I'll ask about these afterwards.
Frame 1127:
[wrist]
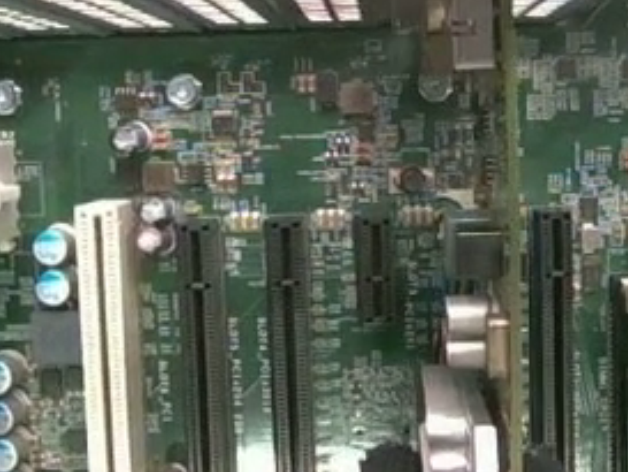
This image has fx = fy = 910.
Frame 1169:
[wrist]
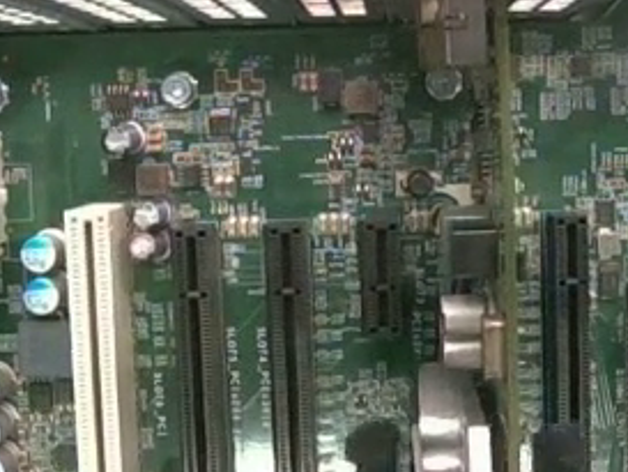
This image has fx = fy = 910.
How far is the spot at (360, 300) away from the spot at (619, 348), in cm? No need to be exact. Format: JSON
{"answer_cm": 6}
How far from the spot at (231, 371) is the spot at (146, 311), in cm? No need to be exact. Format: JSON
{"answer_cm": 2}
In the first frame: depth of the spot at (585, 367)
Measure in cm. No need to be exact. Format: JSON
{"answer_cm": 21}
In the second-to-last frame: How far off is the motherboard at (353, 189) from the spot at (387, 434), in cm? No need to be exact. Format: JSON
{"answer_cm": 6}
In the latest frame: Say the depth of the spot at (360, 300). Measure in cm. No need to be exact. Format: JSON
{"answer_cm": 21}
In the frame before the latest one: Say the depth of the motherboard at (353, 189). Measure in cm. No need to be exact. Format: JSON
{"answer_cm": 21}
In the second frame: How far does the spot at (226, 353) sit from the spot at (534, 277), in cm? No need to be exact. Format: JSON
{"answer_cm": 7}
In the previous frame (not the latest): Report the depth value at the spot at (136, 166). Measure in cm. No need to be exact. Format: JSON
{"answer_cm": 22}
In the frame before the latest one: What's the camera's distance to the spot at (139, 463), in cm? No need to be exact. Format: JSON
{"answer_cm": 22}
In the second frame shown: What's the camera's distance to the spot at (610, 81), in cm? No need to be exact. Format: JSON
{"answer_cm": 20}
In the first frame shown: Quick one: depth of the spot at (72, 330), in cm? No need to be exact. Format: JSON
{"answer_cm": 22}
